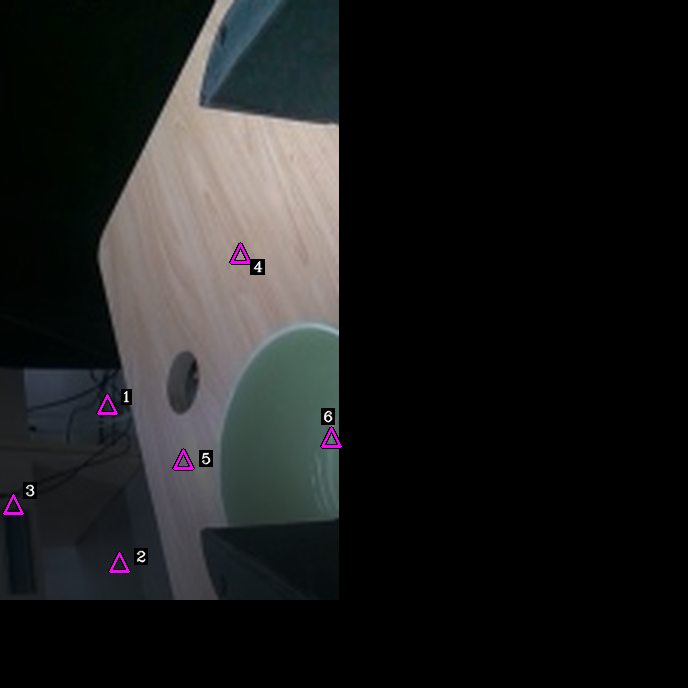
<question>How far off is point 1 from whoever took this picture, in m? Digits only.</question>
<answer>2.06</answer>
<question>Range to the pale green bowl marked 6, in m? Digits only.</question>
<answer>0.33</answer>
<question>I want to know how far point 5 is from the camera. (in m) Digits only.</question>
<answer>0.49</answer>
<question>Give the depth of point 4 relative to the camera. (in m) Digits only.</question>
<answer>0.47</answer>
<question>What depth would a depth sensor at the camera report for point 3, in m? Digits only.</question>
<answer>1.58</answer>
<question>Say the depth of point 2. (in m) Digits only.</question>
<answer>1.84</answer>
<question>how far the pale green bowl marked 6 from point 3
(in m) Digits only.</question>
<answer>1.40</answer>
